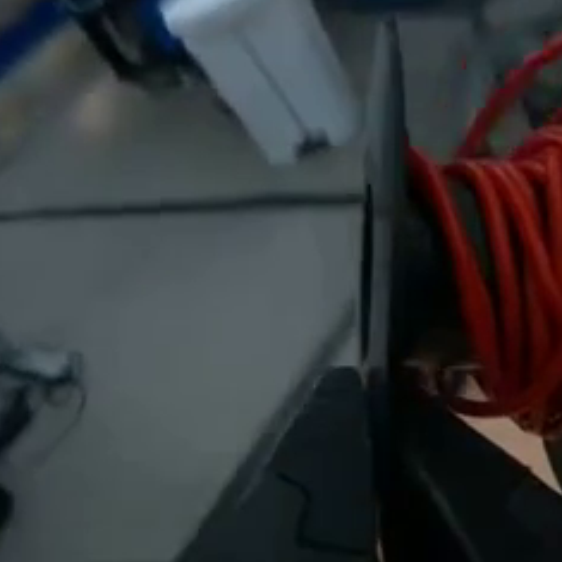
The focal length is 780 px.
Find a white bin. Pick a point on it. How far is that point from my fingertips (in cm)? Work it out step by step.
Where the fingertips would meet: pixel (389, 412), depth ≈ 11.0 cm
White bin: pixel (242, 17), depth ≈ 227.7 cm
Ahead = object depth - fingertip depth = 227.7 - 11.0 = 216.7 cm
Right of the fingertips ≈ -23.2 cm
Down from the fingertips ≈ -78.3 cm
Distance = sqrt(ahead^2 + right^2 + down^2) = sqrt(216.7^2 + (-23.2)^2 + (-78.3)^2) = 231.6 cm
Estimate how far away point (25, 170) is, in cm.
428.3
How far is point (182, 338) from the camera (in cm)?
213.0
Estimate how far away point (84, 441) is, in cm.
200.8
